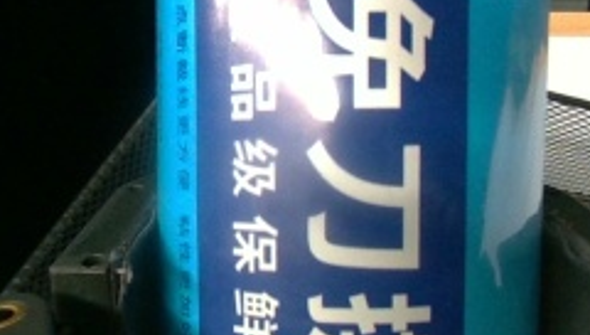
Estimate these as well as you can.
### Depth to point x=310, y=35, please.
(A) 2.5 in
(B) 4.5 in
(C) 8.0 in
A

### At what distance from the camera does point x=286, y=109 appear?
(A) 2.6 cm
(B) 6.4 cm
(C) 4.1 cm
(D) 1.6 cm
B

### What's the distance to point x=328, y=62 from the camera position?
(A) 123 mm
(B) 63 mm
B

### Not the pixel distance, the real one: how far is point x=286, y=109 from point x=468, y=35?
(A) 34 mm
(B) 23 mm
B

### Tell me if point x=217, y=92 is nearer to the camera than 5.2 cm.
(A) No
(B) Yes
A

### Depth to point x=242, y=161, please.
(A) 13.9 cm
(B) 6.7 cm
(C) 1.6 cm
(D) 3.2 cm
B

